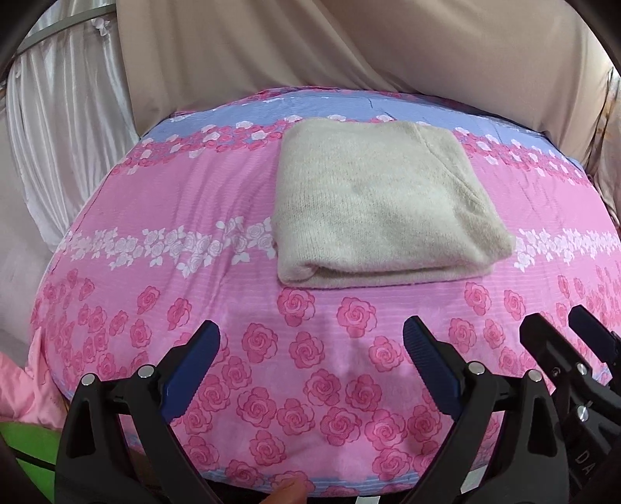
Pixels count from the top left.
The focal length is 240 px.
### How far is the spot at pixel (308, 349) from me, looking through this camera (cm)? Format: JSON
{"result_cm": 19.1}

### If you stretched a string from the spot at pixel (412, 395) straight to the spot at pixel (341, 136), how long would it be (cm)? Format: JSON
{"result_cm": 27.5}

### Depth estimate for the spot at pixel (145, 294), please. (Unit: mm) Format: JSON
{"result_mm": 227}

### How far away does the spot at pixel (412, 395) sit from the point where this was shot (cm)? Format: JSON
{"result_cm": 16.0}

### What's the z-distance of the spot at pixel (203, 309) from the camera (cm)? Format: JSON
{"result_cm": 21.2}

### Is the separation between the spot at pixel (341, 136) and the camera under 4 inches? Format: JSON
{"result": false}

